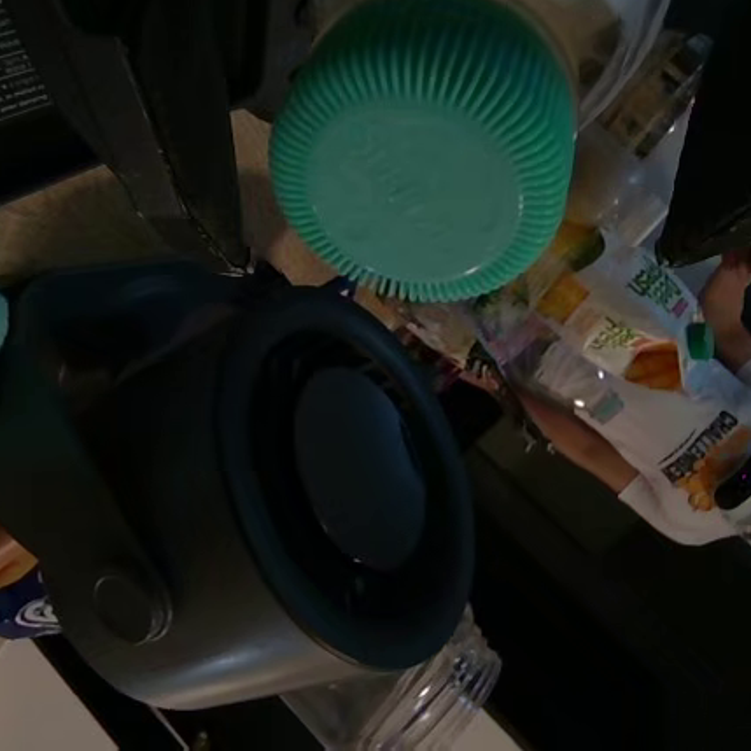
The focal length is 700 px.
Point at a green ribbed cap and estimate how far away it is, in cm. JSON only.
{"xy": [422, 142], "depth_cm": 8.4}
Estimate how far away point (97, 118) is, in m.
0.070
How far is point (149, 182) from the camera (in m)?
0.079
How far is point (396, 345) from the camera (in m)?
0.310
